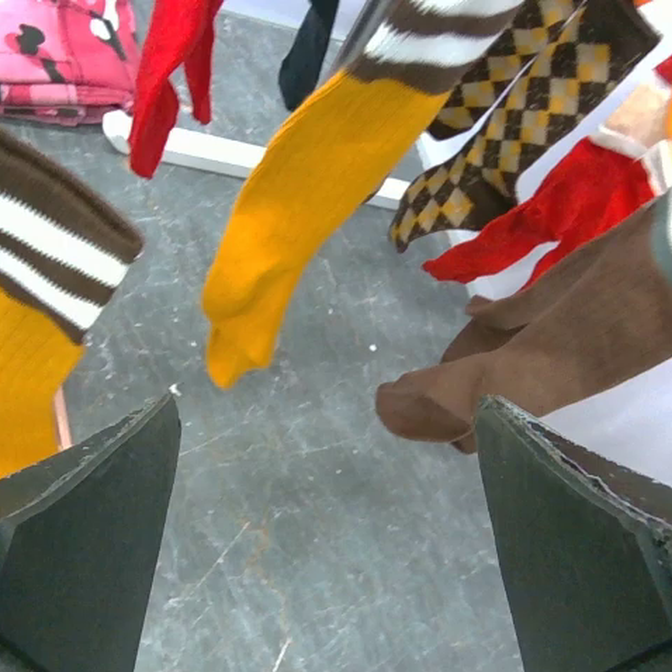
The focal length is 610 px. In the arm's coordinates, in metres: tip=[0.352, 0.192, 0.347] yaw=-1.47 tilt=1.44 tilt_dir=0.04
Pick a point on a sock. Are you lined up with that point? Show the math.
Sock: pixel (371, 108)
Spot straight below the gripper: (104, 592)
Gap right in the picture ~ 0.013 m
Gap up in the picture ~ 0.111 m
Picture right, in the arm's axes = (cos(yaw), sin(yaw)) = (cos(-1.47), sin(-1.47)) = (0.101, -0.995)
Picture up, in the arm's axes = (-sin(yaw), cos(yaw)) = (0.995, 0.101)
Move = gap right * picture right + gap up * picture up = 0.013 * (0.101, -0.995) + 0.111 * (0.995, 0.101) = (0.112, -0.002) m
Target = tip + move = (0.352, 0.192) + (0.112, -0.002) = (0.464, 0.190) m
Length of the move = sqrt(0.112**2 + (-0.002)**2) = 0.112 m
Lined up (within 0.02 m)? 0.112 >= 0.02, so no
